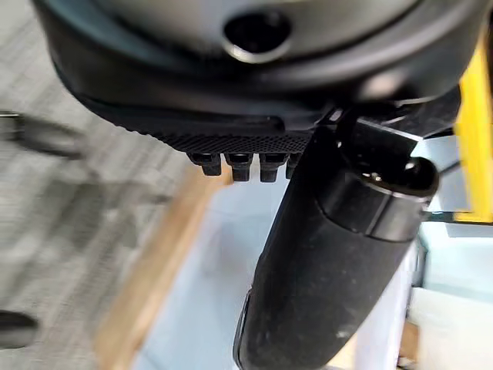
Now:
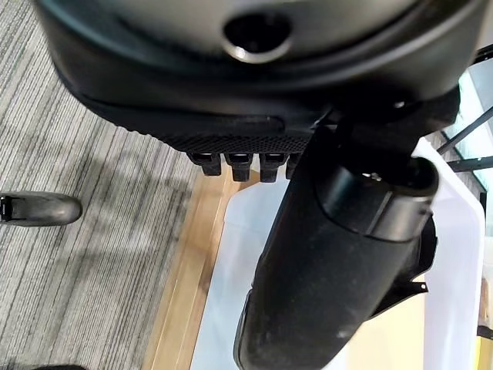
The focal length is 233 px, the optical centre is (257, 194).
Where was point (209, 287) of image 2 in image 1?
[169, 259]
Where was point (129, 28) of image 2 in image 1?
on the gripper
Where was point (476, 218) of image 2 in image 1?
hidden
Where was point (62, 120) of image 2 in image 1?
hidden
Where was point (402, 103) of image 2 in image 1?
on the gripper
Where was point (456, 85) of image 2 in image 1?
on the gripper
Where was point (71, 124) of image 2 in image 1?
hidden
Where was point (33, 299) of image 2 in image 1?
out of view
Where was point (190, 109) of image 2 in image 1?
on the gripper
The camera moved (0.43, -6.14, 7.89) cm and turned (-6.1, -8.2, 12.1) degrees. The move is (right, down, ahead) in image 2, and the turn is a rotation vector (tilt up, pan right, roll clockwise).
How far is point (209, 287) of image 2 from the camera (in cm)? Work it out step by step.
Match in image 1: (169, 259)
Lens distortion: small
With the camera's turn undone = (169, 259) rotated by (6.1, 8.2, -12.1) degrees = (219, 244)
Shift in y = 244 − 287 = -43 px
Pixels from centre = 244 − 194 = 50 px
Depth = (focal length × move down − pixels from centre × move ahead) ÷ shift = (233 × (-6.14) − 50 × 7.89) ÷ (-43) = (-1430.62 − 394.5) ÷ (-43) = -1825.12 ÷ (-43) = 42.4 cm
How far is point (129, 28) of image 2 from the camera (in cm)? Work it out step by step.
Match in image 1: it moves with the camera, so can't triangulate
Depth by eye ≈ 4.3 cm
